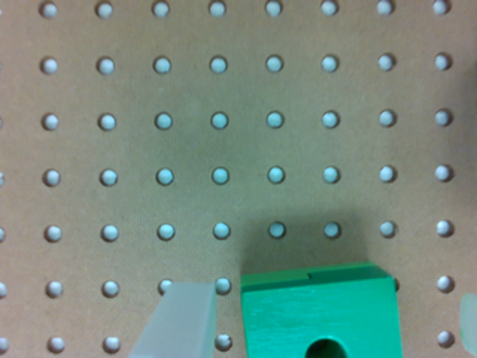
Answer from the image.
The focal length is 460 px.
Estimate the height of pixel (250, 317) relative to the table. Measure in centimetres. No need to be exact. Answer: 3
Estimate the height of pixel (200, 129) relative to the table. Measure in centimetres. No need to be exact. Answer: 0
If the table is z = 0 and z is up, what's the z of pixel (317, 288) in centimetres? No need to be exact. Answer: 3
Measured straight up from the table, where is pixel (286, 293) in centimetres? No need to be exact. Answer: 3
